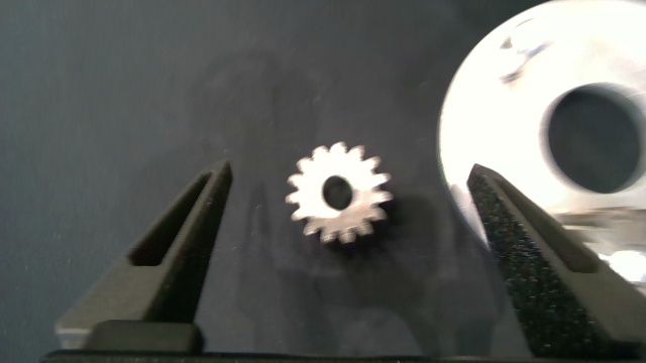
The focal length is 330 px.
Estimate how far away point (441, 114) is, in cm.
16.2
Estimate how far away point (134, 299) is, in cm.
6.7
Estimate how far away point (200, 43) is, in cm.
17.7
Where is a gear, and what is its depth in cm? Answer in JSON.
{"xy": [344, 223], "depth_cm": 14.5}
